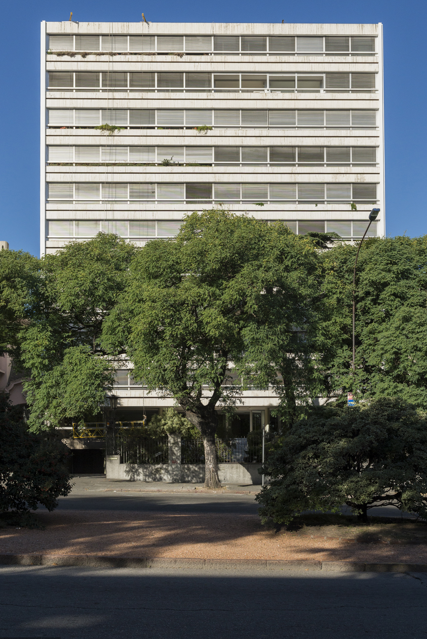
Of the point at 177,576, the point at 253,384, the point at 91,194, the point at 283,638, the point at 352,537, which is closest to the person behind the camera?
the point at 283,638

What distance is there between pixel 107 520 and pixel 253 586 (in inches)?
222

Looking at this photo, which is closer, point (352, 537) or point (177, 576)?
point (177, 576)

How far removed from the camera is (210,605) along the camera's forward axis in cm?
690

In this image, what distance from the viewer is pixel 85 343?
27.5 m

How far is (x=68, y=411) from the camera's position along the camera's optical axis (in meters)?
25.5

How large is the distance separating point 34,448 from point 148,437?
17.4 metres

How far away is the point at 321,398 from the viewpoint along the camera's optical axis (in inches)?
1257

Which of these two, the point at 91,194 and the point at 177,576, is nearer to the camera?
the point at 177,576

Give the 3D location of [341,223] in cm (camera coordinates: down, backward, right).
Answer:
(-714, -4665, 955)

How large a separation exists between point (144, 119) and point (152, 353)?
97.1 ft

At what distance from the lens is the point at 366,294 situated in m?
28.1

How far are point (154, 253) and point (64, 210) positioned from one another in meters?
25.3

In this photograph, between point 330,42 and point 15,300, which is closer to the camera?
point 15,300

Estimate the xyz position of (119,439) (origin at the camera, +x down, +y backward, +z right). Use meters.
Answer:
(5.72, -29.88, -4.48)

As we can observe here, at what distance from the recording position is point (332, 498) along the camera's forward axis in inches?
420

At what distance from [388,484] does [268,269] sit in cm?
1308

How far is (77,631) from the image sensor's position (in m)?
5.76

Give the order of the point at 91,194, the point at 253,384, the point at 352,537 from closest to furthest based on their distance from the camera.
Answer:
1. the point at 352,537
2. the point at 253,384
3. the point at 91,194

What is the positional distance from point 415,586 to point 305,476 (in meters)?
3.06

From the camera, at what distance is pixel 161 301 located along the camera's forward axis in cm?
2141

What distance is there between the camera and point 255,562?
29.9ft

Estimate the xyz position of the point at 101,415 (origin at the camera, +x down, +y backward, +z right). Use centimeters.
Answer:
(610, -3969, -713)
